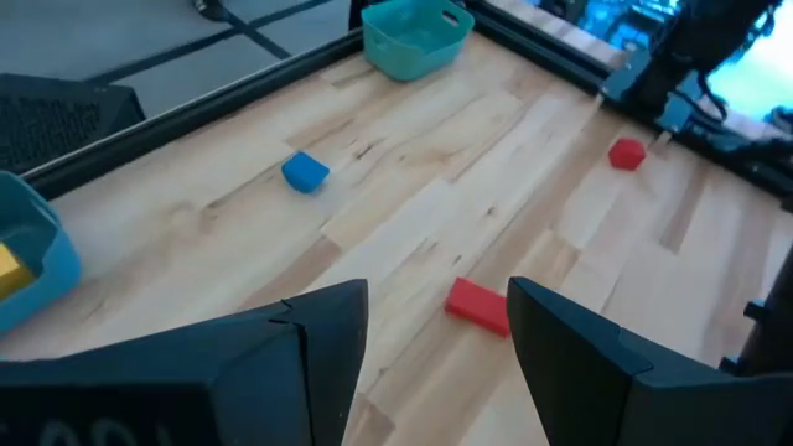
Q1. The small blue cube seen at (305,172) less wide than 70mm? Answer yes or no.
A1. Yes.

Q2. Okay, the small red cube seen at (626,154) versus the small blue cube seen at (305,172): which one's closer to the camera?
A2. small blue cube

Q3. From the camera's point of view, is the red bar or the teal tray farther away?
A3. teal tray

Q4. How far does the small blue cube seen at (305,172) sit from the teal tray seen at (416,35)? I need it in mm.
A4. 347

